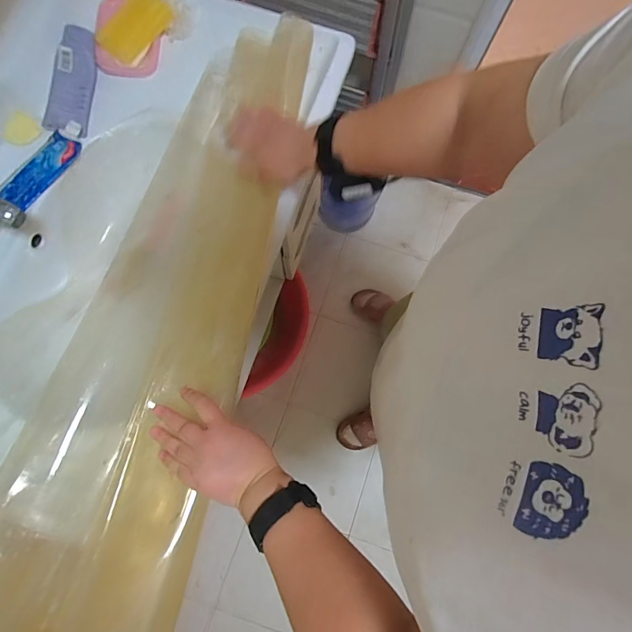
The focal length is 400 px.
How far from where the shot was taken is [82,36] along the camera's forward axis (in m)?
0.585

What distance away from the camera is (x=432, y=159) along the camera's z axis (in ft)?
1.249

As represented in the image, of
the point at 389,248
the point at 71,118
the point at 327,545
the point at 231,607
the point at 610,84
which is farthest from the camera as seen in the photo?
the point at 389,248

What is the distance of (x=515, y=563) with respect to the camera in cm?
17.2

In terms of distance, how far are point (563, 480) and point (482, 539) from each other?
1.86 inches

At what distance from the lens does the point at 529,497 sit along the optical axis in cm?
18.0

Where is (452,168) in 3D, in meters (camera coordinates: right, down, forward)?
(0.133, -0.143, 0.386)

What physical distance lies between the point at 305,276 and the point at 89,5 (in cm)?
83.8

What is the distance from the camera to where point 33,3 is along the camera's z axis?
568mm

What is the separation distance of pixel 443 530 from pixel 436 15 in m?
1.066

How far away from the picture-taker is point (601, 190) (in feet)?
0.585

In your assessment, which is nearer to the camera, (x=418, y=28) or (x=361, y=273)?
(x=418, y=28)

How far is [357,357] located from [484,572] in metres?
1.171

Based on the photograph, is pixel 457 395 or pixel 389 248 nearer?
pixel 457 395

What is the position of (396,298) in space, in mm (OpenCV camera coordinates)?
(274, -60, 1344)

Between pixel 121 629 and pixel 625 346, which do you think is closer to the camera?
pixel 625 346

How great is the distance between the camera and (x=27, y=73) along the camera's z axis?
0.572 meters

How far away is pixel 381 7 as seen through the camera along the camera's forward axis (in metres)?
0.865

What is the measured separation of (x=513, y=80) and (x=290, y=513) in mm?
410

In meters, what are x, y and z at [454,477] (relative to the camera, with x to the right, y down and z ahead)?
(0.074, 0.086, 0.211)

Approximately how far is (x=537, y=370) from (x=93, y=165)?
67.5 cm

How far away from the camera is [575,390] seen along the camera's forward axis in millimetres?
175

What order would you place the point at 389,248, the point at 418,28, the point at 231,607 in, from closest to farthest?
the point at 418,28
the point at 231,607
the point at 389,248
